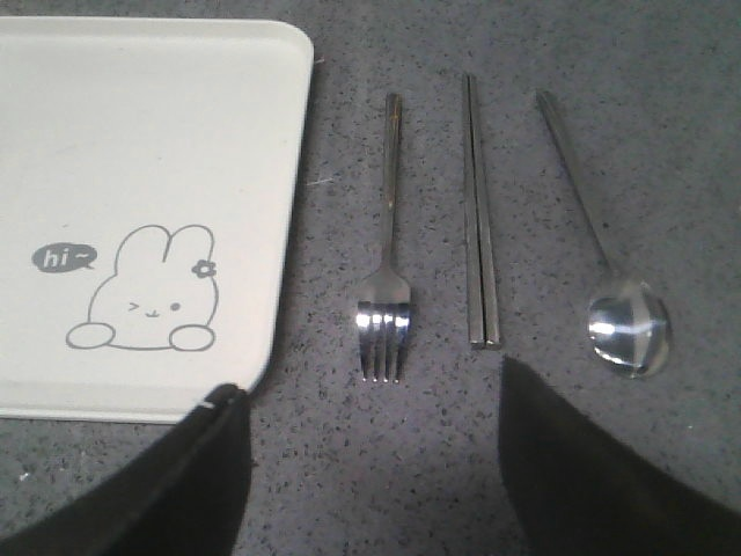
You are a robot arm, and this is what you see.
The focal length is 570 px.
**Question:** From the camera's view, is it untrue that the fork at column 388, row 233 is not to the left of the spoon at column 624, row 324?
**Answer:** Yes.

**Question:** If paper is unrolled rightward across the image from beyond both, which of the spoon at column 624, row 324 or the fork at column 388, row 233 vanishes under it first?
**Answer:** The fork.

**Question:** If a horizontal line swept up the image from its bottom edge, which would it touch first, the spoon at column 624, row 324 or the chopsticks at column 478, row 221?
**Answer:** The spoon.

